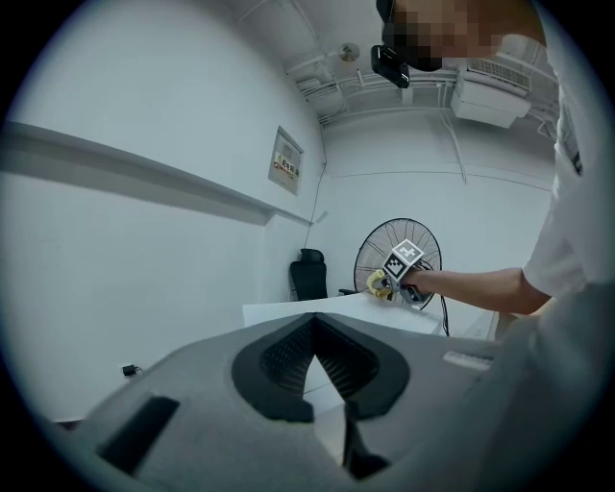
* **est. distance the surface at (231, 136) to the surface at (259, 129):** 0.30m
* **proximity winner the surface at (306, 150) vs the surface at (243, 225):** the surface at (243, 225)
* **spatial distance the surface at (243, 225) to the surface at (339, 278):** 1.19m
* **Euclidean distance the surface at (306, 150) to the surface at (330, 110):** 0.84m
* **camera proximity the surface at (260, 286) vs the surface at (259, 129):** the surface at (259, 129)
